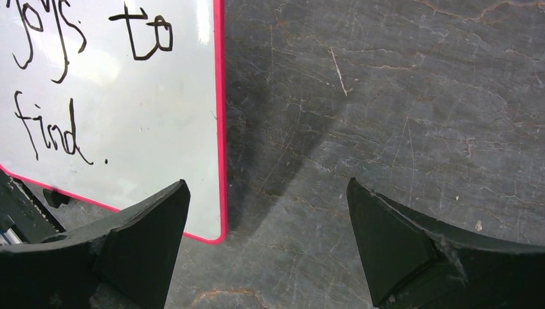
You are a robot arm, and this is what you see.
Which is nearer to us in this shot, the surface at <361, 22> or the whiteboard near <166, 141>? The whiteboard near <166, 141>
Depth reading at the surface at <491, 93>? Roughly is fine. 0.31 m
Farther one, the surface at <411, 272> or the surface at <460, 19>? The surface at <460, 19>
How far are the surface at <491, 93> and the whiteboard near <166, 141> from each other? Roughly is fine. 0.35 m
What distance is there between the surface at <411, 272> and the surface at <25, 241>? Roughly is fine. 0.50 m
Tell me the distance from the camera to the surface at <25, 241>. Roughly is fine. 0.39 m
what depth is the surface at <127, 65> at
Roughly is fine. 0.23 m
